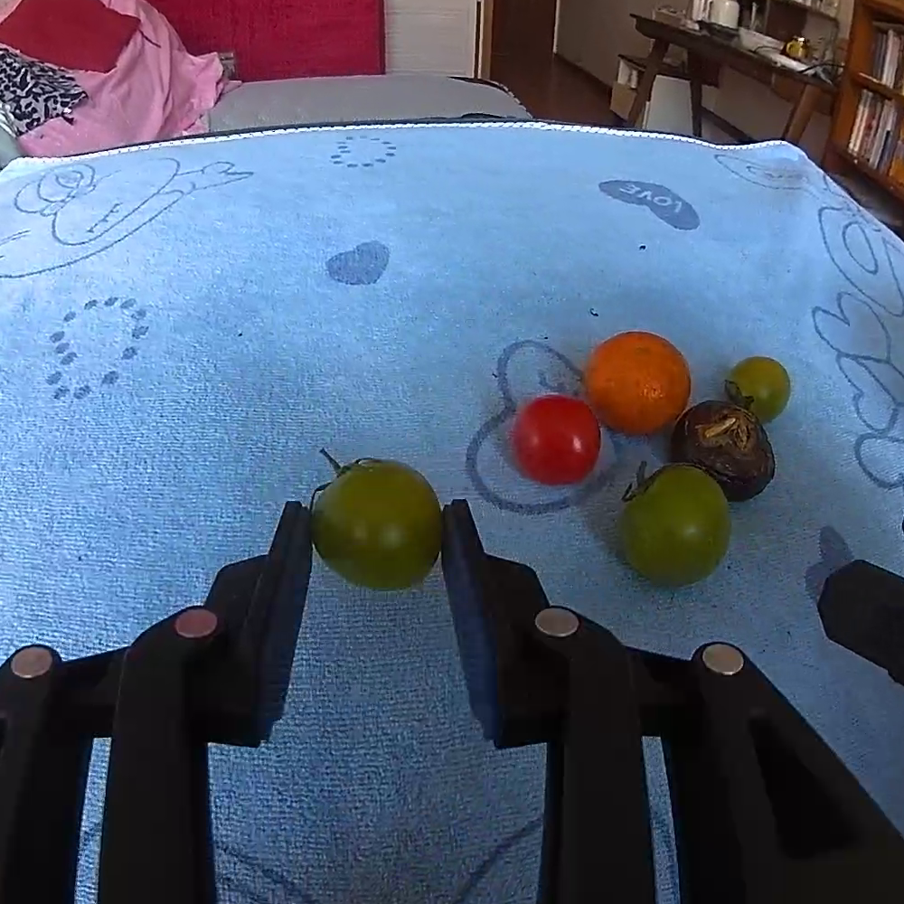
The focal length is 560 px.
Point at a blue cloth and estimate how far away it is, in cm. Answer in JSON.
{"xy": [82, 404], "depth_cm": 19.6}
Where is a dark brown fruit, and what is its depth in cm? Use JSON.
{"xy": [720, 437], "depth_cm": 15.9}
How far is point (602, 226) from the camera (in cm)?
30.0
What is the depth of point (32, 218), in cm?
31.5
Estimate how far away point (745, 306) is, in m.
0.244
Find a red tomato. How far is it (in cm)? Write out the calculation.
Position in the image: (554, 433)
Edges: (556, 394), (556, 484)
Apparent size = 484 - 394 = 90 px
Real size ≈ 2.8 cm
Depth = focal length · real size / apparent size = 560 · 2.8 / 90 = 17.4 cm
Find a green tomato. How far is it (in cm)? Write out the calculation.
Position in the image: (379, 519)
Edges: (312, 524), (441, 524)
Apparent size = 441 - 312 = 129 px
Real size ≈ 2.8 cm
Depth = focal length · real size / apparent size = 560 · 2.8 / 129 = 12.2 cm
